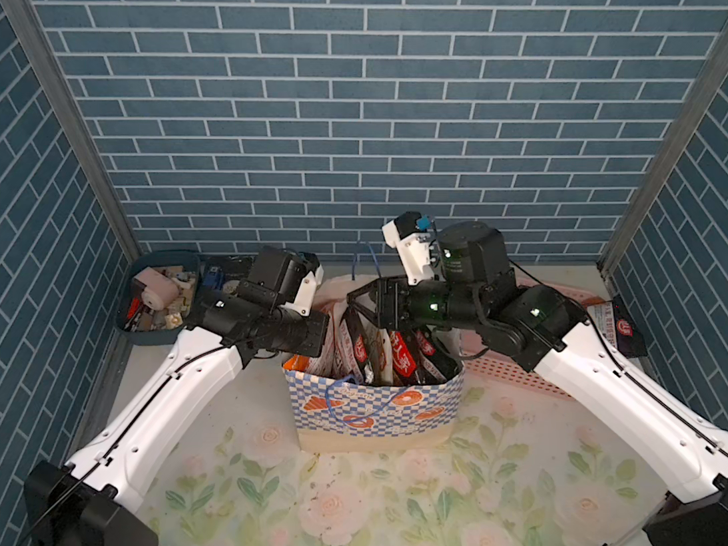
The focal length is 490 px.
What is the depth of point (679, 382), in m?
1.021
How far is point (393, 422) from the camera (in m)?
0.787
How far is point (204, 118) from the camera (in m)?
0.977
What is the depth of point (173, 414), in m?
0.466
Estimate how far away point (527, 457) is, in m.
0.920
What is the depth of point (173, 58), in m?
0.884
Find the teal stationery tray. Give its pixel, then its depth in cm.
(163, 286), 110.8 cm
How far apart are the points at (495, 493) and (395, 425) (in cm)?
24.3
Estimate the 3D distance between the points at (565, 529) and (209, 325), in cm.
70.7
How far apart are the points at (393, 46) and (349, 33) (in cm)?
8.2
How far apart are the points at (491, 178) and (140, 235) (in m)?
0.837
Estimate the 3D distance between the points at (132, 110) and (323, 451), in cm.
75.7
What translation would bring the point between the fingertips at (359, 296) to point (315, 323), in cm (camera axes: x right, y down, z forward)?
-6.2, 3.8, -0.3
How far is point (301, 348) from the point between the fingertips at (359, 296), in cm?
11.1
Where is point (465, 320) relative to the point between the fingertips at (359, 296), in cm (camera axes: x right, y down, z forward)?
12.3, 3.1, -12.9
